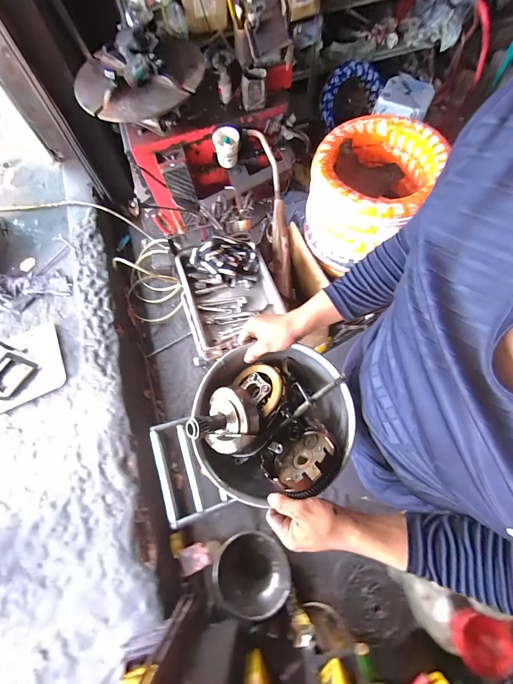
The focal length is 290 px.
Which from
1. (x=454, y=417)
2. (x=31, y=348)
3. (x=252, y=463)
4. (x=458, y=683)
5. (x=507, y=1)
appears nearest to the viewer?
(x=454, y=417)

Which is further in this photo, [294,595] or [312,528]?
[294,595]

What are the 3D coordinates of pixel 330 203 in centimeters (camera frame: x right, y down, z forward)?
(26.4, -49.7, 105.3)

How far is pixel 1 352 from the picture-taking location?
51.46 inches

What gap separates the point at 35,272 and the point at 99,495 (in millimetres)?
1208

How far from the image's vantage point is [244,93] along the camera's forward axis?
52.74 inches

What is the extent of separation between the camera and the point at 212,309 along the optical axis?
1215 millimetres

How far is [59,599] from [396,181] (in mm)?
2089

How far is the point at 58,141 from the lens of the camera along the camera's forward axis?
5.926ft

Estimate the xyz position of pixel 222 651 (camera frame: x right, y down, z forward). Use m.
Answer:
(-0.116, 1.061, 1.009)

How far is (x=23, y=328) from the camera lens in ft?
4.80

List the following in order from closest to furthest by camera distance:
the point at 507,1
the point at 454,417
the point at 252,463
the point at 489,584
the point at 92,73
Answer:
the point at 454,417
the point at 489,584
the point at 252,463
the point at 92,73
the point at 507,1

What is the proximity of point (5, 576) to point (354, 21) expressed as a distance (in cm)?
322.2

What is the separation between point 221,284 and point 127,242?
1019 mm

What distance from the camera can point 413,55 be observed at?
6.132 ft

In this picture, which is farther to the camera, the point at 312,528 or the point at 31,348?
the point at 31,348

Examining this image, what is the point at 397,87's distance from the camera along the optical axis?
1.56 meters

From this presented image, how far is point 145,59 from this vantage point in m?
1.13

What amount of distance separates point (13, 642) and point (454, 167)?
5.907 feet

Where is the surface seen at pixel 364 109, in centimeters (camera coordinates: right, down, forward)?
(73.4, -158.7, 200.6)

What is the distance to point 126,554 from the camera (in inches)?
43.64

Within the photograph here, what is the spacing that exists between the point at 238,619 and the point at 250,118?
2.10 m

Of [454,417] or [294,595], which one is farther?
[294,595]
